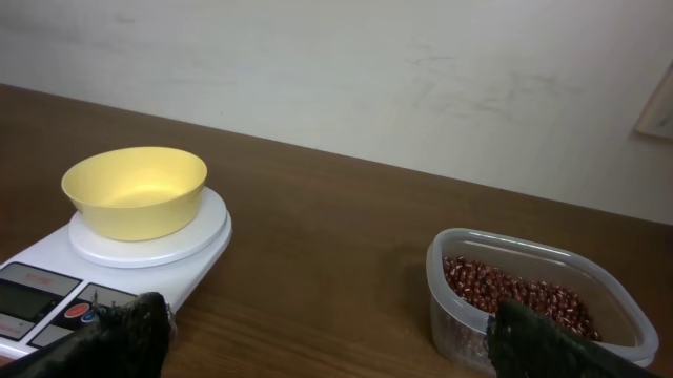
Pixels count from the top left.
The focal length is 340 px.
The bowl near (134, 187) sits 34 cm from the gripper's fingertips.
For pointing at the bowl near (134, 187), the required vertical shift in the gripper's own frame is down.
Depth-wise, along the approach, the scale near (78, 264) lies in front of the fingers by 17 cm.
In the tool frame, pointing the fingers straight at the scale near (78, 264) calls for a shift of 22 cm to the left and 11 cm down.
